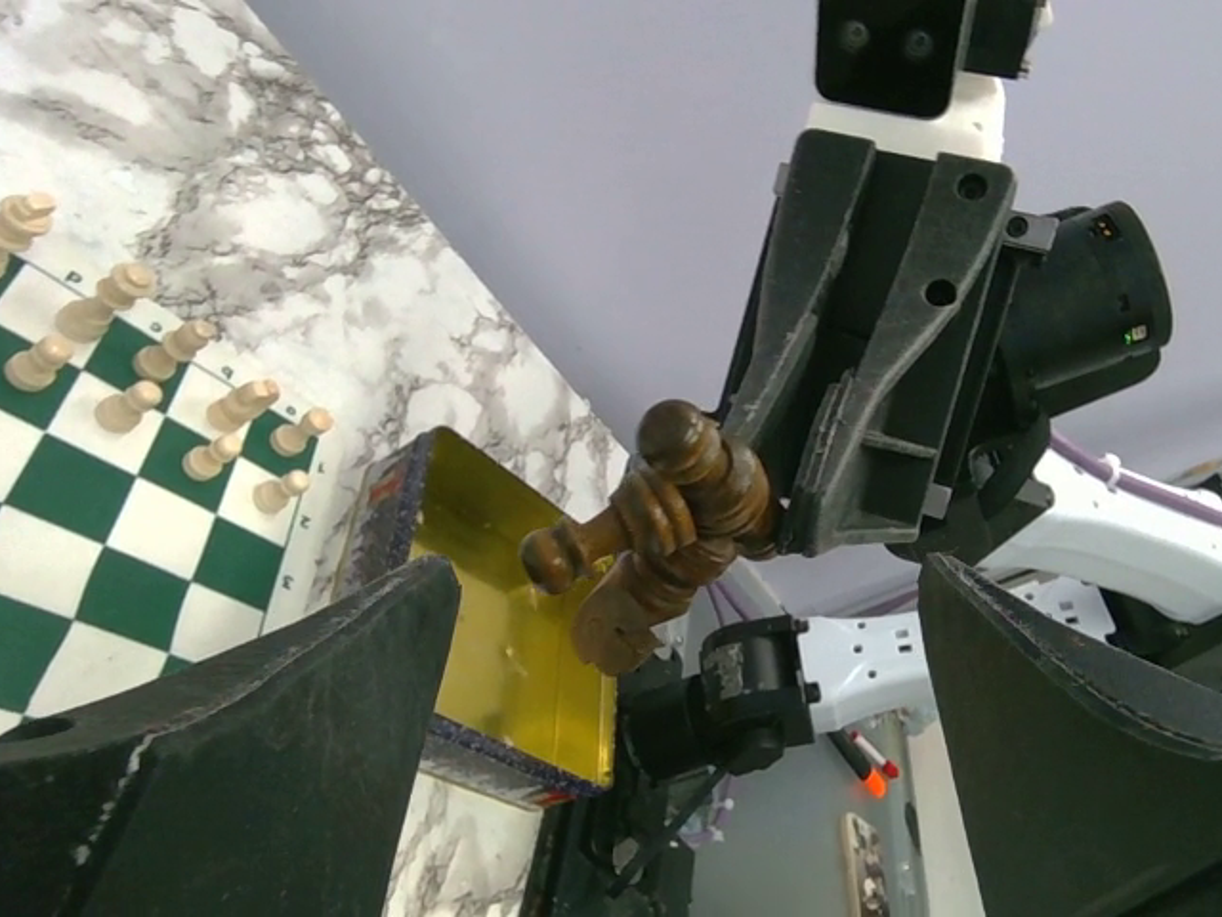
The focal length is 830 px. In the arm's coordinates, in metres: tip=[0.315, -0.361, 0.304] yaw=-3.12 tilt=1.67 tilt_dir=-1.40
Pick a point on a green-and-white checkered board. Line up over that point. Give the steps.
Green-and-white checkered board: pixel (100, 568)
Going straight down, the gripper lands at: (683, 573)
Offset right in the picture ≈ -0.028 m
Offset up in the picture ≈ 0.130 m
Picture right, in the arm's axes = (cos(yaw), sin(yaw)) = (cos(-3.12), sin(-3.12)) = (-1.000, -0.022)
Picture up, in the arm's axes = (-sin(yaw), cos(yaw)) = (0.022, -1.000)
Move = offset right · picture right + offset up · picture up = -0.028 · (-1.000, -0.022) + 0.130 · (0.022, -1.000) = (0.031, -0.129) m
Goal = tip + move = (0.315, -0.361) + (0.031, -0.129) = (0.346, -0.490) m
Distance to move = √(0.031² + (-0.129)²) = 0.133 m
Lined up already (within 0.02 m)? 0.133 ≥ 0.02, so no
